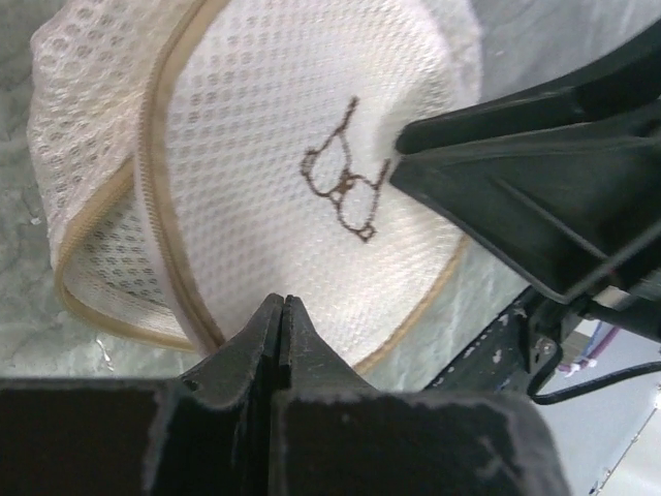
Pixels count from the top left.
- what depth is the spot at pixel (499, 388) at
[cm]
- Approx. 35.5cm.
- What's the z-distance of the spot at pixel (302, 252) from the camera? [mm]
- Approx. 162mm.
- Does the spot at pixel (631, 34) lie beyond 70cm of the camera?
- No.
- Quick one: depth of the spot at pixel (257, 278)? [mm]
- Approx. 148mm.
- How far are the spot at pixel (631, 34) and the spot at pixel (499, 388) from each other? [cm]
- Approx. 27.3cm.
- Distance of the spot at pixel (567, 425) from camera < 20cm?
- No.
